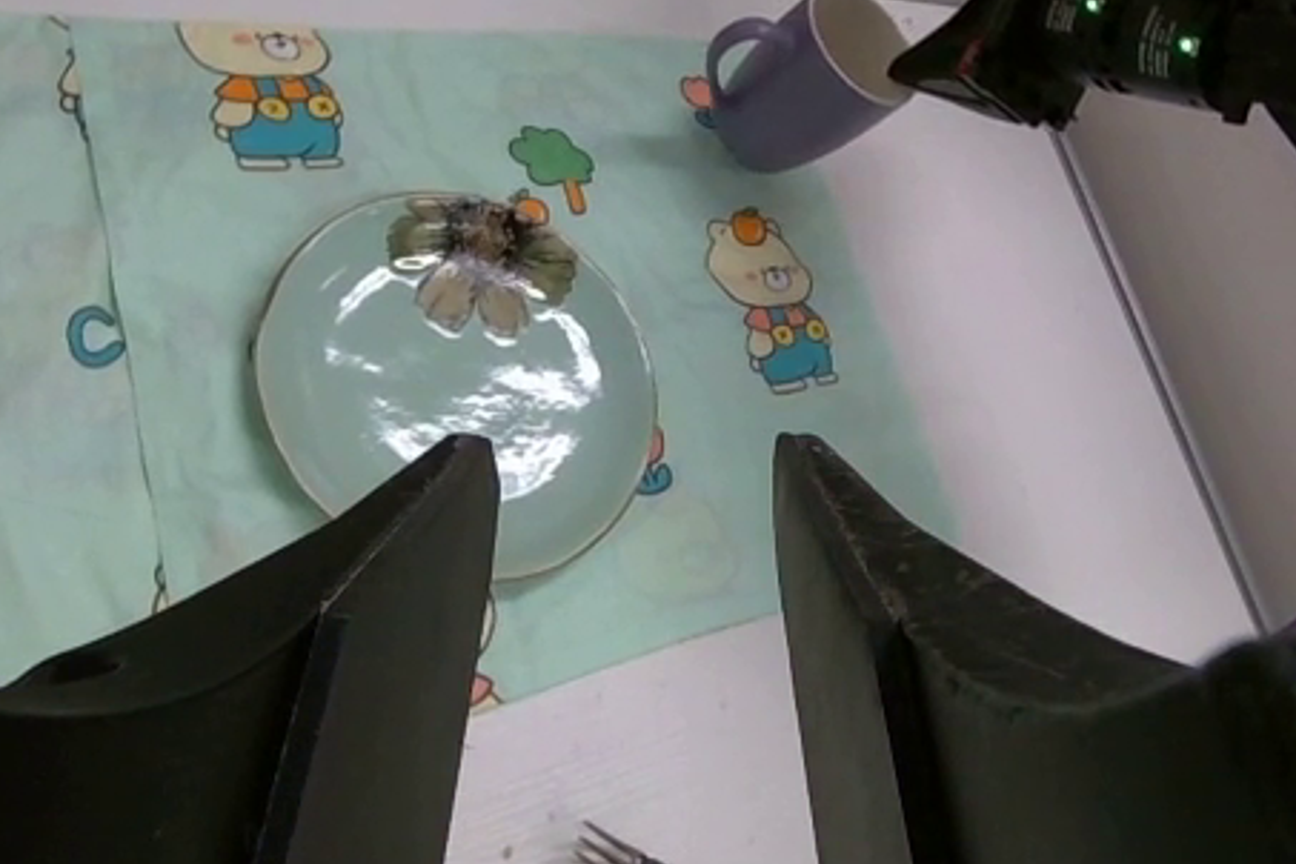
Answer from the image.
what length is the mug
12.1 cm.
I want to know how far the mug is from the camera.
61.0 cm.
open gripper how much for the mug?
7.9 cm.
